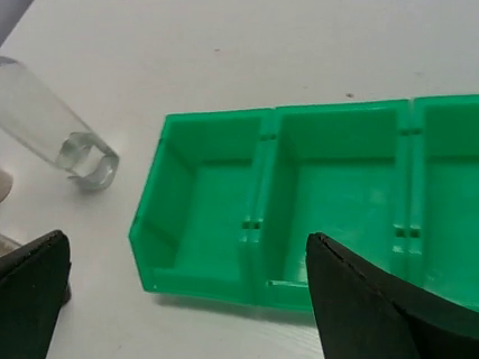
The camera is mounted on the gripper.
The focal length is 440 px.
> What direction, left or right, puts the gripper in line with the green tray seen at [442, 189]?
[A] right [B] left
A
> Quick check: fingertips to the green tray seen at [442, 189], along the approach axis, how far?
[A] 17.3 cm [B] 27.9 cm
A
